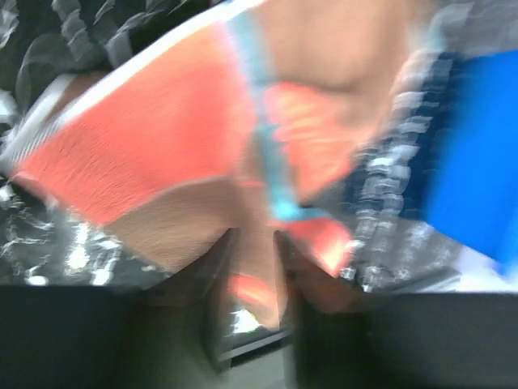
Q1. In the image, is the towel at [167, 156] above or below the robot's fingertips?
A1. above

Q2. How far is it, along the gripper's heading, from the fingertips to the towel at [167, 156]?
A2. 48 millimeters

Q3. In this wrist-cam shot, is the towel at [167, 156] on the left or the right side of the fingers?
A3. left

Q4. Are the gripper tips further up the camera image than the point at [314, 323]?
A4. yes

